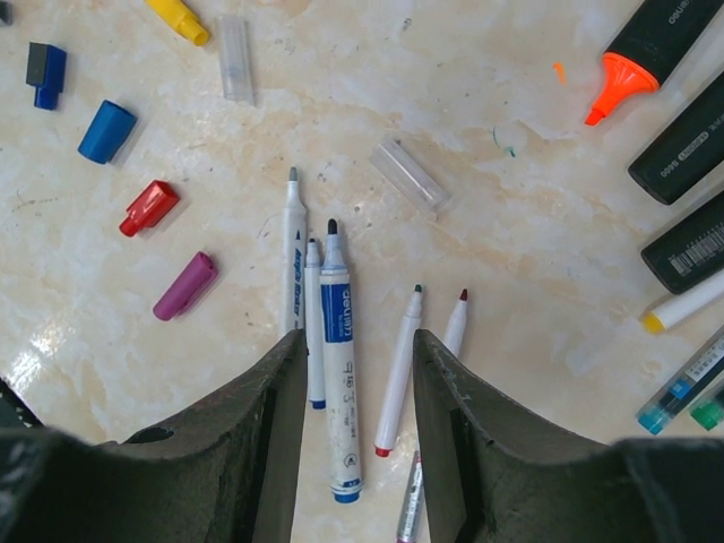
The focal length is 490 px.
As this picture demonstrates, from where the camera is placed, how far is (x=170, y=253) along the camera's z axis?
10.49 inches

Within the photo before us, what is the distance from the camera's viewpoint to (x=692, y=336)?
0.213 metres

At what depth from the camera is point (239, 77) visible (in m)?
0.244

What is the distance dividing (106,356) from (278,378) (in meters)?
0.219

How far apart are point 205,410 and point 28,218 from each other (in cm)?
26.3

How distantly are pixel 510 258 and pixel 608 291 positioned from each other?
0.046 meters

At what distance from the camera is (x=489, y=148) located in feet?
0.746

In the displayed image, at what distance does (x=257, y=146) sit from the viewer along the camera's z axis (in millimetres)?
252

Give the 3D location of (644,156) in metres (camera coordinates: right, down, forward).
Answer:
(0.121, -0.049, 0.206)

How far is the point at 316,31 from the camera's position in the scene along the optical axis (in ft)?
0.793

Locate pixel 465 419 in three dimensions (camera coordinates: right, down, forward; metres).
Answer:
(0.018, 0.025, 0.082)

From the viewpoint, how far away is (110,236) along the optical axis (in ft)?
0.899

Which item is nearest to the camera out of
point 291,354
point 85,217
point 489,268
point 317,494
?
point 291,354

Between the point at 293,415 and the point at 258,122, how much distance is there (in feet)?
0.589

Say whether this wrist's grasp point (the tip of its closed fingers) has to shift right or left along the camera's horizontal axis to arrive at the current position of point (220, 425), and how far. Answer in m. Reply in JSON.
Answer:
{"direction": "left", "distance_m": 0.023}

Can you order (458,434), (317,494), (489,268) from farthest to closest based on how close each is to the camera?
(317,494), (489,268), (458,434)

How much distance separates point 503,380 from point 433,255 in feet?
0.226

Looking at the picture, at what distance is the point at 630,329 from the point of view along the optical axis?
0.218 meters

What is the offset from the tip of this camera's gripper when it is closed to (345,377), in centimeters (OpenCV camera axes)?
(-0.7, 2.9, 8.7)

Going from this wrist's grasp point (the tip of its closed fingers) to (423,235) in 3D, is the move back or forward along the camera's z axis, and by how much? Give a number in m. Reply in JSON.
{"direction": "forward", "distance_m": 0.087}

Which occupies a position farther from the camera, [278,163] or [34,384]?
[34,384]

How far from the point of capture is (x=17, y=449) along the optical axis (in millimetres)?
34

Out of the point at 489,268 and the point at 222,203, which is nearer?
the point at 489,268

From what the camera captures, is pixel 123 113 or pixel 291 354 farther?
pixel 123 113

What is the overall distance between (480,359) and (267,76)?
0.578 feet

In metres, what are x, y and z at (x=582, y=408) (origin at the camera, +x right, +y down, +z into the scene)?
(0.103, 0.064, 0.225)

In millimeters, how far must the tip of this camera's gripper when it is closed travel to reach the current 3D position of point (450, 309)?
97
